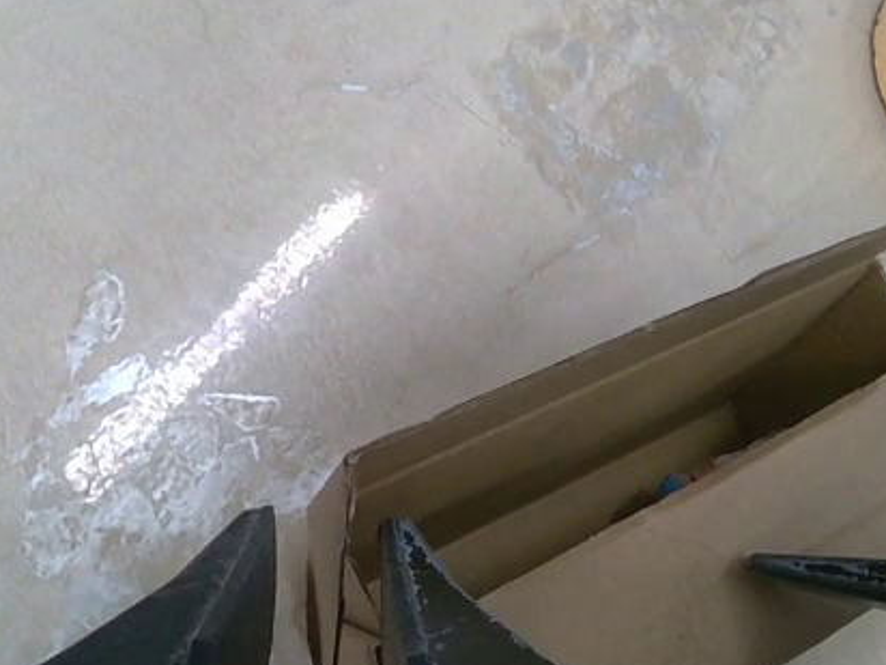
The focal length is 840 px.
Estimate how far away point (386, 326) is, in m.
0.28
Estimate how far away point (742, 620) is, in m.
0.20
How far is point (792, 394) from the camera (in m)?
0.28
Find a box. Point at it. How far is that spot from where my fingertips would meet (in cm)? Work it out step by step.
Where the fingertips would meet: at (326, 533), depth ≈ 14.8 cm
Box: at (854, 429), depth ≈ 21.6 cm
Forward = object depth - fingertip depth = 21.6 - 14.8 = 6.8 cm
Right of the fingertips ≈ 13.4 cm
Down from the fingertips ≈ -1.5 cm
Straight-line distance = √(forward² + right² + down²) = √(6.8² + 13.4² + (-1.5)²) = 15.1 cm
